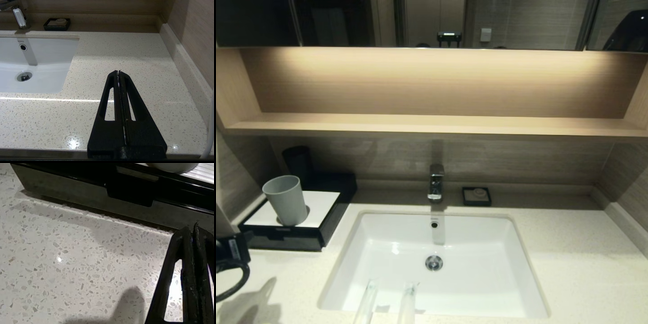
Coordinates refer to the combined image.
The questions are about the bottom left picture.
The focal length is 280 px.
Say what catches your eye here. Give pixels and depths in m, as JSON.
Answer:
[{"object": "counter", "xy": [24, 263], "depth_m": 0.283}, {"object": "box", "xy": [126, 194], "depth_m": 0.253}]

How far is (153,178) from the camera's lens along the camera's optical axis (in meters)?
0.239

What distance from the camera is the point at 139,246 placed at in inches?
11.20

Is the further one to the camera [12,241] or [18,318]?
[12,241]

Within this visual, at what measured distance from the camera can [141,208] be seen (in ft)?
0.854

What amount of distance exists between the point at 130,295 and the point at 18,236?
0.403 ft

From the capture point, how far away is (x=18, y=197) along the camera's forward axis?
312 mm

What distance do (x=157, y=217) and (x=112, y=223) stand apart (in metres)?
0.051

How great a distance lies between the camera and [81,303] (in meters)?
0.264

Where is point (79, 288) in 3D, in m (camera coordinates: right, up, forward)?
(-0.024, -0.043, 0.270)

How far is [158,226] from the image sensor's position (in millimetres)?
292

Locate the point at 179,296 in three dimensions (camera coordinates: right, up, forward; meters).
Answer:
(0.069, -0.052, 0.258)

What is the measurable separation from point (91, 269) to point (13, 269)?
0.233 ft

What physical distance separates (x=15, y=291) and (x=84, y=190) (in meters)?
0.110

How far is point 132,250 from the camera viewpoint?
283 millimetres

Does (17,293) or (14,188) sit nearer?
(17,293)

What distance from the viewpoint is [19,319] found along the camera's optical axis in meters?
0.262

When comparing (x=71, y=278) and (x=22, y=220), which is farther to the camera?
(x=22, y=220)
